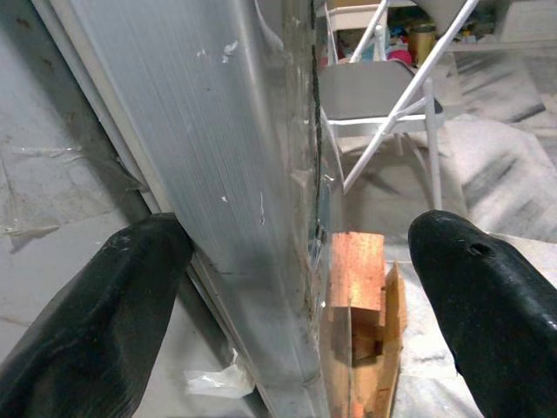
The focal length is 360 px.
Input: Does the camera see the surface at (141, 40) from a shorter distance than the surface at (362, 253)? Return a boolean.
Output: True
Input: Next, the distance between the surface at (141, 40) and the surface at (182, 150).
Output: 2.2 centimetres
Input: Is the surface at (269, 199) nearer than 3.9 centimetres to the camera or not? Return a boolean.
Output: False
